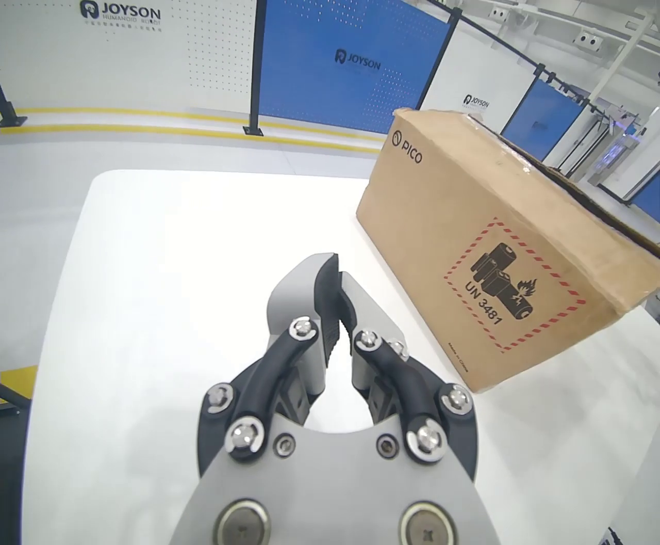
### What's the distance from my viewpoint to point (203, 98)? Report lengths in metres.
1.612 metres

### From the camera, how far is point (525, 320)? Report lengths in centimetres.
19.9 centimetres

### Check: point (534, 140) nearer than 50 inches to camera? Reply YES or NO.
NO

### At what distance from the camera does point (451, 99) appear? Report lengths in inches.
90.5 inches

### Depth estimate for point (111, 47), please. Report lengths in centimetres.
122.2 centimetres

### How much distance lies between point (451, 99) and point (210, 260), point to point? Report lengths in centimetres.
289.8 centimetres

